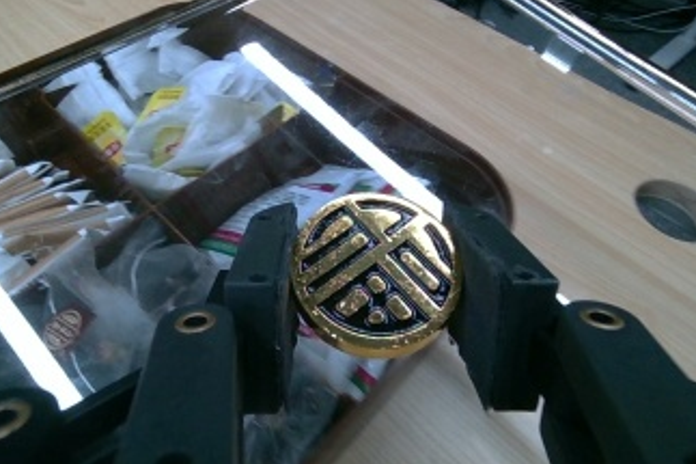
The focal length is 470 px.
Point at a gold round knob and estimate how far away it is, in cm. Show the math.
Pixel: (376, 264)
Opposite edges: (376, 195), (376, 357)
Apparent size = 357 - 195 = 162 px
Physical size ~ 3.4 cm
Depth = focal length * physical size / apparent size = 470 * 3.4 / 162 = 9.9 cm
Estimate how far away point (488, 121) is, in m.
0.338
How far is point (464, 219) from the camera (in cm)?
9.5
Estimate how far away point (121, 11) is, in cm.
40.4
